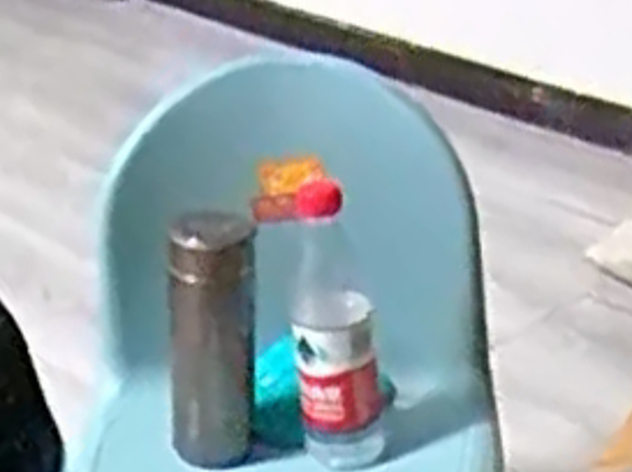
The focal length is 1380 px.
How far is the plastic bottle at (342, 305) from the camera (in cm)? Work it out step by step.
Opposite edges: (315, 176), (352, 469)
Real span ≈ 22.0 cm
Apparent span = √((352 − 315)² + (469 − 176)²) = 295 px
Distance = focal length × real span ÷ apparent span = 1380 × 22.0 ÷ 295 = 102.9 cm
